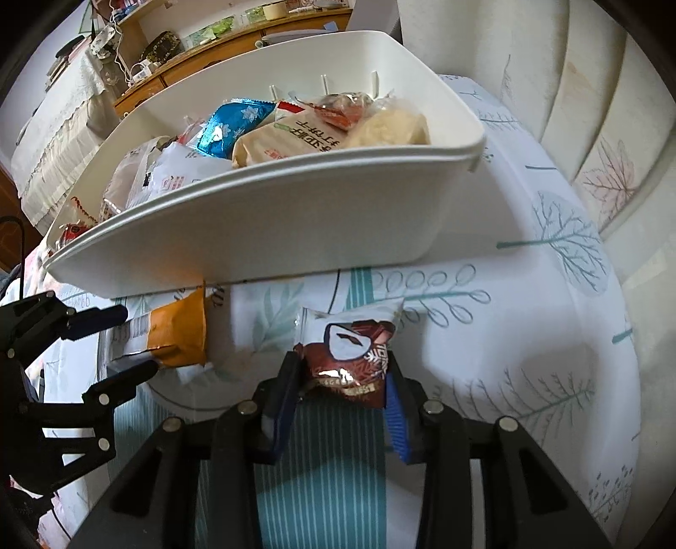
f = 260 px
Tell me if the surface at column 352, row 189 is nearer to the camera than 20 cm.
Options: Yes | No
Yes
Please determine how far apart the surface at column 342, row 211 and the surface at column 515, row 207 are.
Options: 8.0 cm | 15.2 cm
15.2 cm
Can you see whether the surface at column 404, row 367 or the surface at column 515, row 207 is farther from the camera?
Options: the surface at column 404, row 367 | the surface at column 515, row 207
the surface at column 515, row 207
